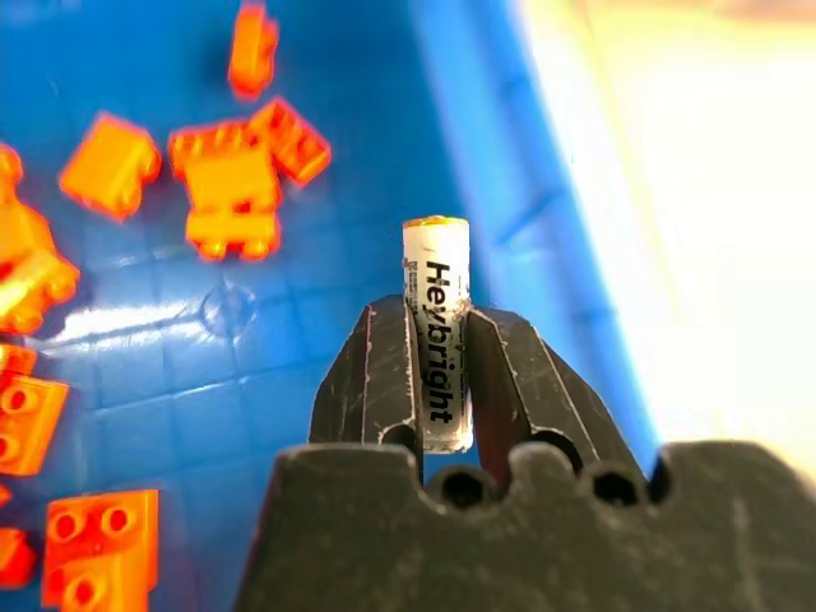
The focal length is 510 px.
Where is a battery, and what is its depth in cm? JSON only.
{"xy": [435, 241], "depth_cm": 9.6}
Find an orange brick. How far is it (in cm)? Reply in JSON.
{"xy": [117, 158], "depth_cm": 18.2}
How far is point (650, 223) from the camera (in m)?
0.218
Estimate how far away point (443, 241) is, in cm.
9.6
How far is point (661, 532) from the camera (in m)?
0.049
